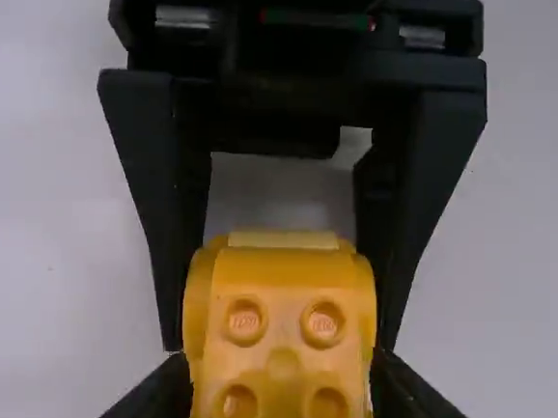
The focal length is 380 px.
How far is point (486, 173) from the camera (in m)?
0.170
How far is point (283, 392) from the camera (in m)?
0.079
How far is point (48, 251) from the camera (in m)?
0.145
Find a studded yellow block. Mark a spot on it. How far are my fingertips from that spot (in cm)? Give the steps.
Where the fingertips would meet: at (282, 372), depth ≈ 9.5 cm
Studded yellow block: at (284, 323), depth ≈ 8.5 cm
Forward = object depth - fingertip depth = 8.5 - 9.5 = -1.0 cm
Right of the fingertips ≈ 0.0 cm
Down from the fingertips ≈ -1.4 cm
Total distance = √(forward² + right² + down²) = √((-1.0)² + 0.0² + (-1.4)²) = 1.7 cm
